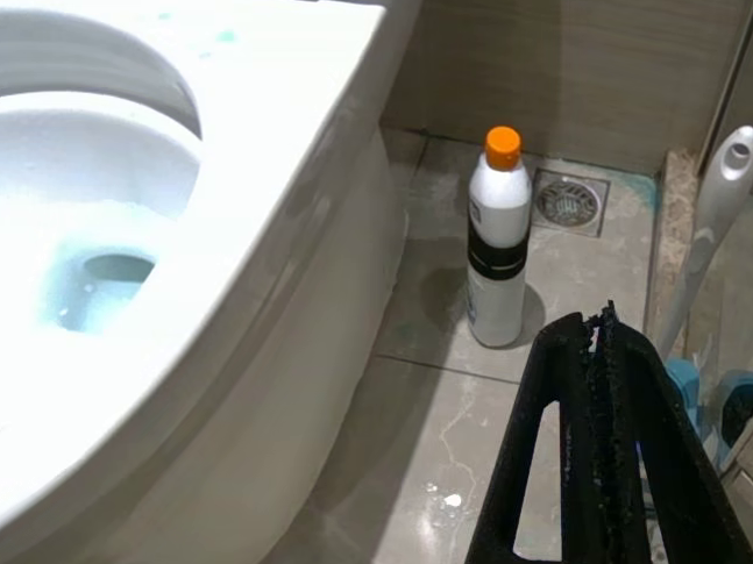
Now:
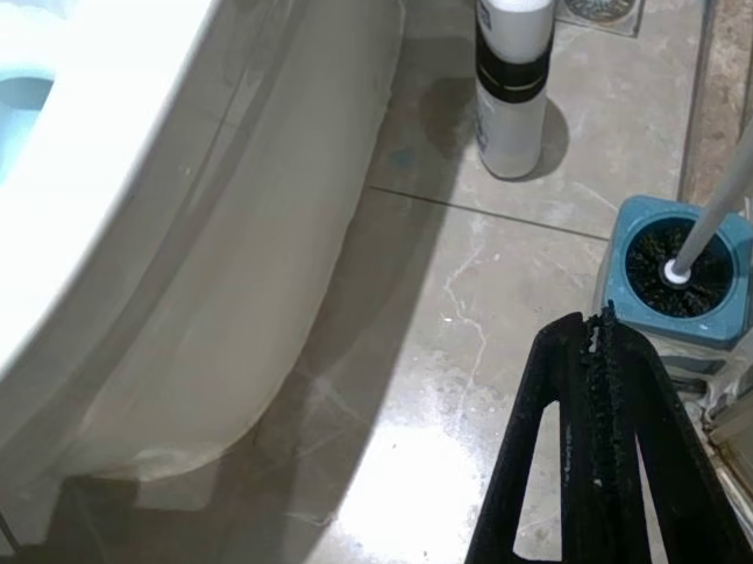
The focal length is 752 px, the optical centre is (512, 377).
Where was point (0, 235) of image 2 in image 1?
[127, 332]
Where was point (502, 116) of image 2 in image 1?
[489, 292]
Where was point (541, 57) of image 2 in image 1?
[521, 244]
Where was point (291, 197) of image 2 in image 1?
[314, 353]
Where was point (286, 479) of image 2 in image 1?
out of view
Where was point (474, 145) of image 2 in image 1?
[465, 320]
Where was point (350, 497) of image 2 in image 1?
out of view
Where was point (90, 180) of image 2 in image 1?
[195, 297]
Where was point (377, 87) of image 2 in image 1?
[386, 274]
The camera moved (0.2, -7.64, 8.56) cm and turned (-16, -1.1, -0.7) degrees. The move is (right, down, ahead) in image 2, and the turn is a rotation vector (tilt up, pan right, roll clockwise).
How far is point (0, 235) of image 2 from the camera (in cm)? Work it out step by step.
Match in image 1: (127, 332)
Lens distortion: small
With the camera's turn undone = (127, 332) rotated by (16, 1.1, 0.7) degrees = (125, 108)
Disparity in y = 108 − 235 = -127 px
Pixels from centre = 108 − 377 = -269 px
Depth = (focal length × move down − pixels from centre × move ahead) / disparity = (752 × (-7.64) − (-269) × 8.56) / (-127) = (-5745.28 − (-2302.64)) / (-127) = -3442.64 / (-127) = 27.1 cm
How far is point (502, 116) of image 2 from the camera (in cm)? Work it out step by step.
Match in image 1: (489, 292)
Lens distortion: small
With the camera's turn undone = (489, 292) rotated by (16, 1.1, 0.7) degrees = (505, 66)
Disparity in y = 66 − 116 = -50 px
Pixels from centre = 66 − 377 = -311 px
Depth = (focal length × move down − pixels from centre × move ahead) / disparity = (752 × (-7.64) − (-311) × 8.56) / (-50) = (-5745.28 − (-2662.16)) / (-50) = -3083.12 / (-50) = 61.7 cm
